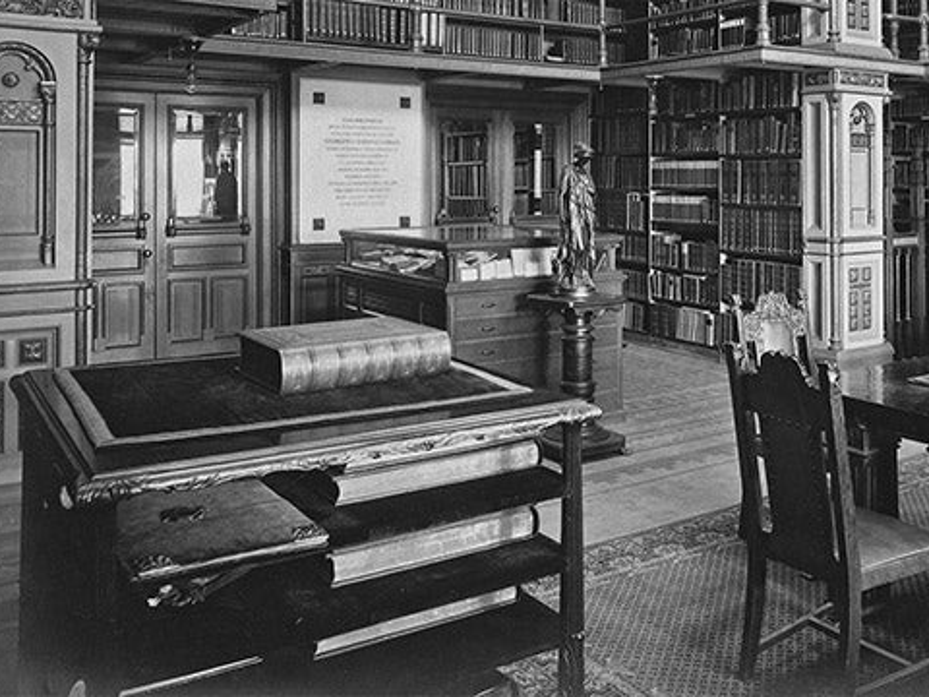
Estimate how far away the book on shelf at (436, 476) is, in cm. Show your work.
Opposite edges: (336, 490), (539, 454)
Physical size ≈ 38.7 cm
Apparent size = √((539 − 336)² + (490 − 454)²) = 206 px
Focal length ≈ 990 px
Distance = focal length × physical size ÷ apparent size = 990 × 38.7 ÷ 206 = 186.0 cm
